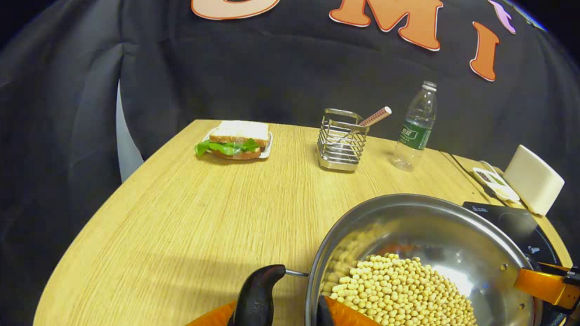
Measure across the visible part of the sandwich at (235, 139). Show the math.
Real size ≈ 11.3 cm
Edge pixels: (207, 138), (268, 142)
Apparent size = √((268 − 207)² + (142 − 138)²) = 61 px
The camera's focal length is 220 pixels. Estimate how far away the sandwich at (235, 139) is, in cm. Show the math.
Distance from the camera = focal length × real size ÷ apparent size = 220 × 11.3 ÷ 61 = 40.8 cm
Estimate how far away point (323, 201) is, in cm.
33.6
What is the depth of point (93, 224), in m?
0.234
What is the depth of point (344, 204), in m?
0.335
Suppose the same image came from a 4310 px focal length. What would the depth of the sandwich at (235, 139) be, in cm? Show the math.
Distance from the camera = focal length × real size ÷ apparent size = 4310 × 11.3 ÷ 61 = 798.4 cm
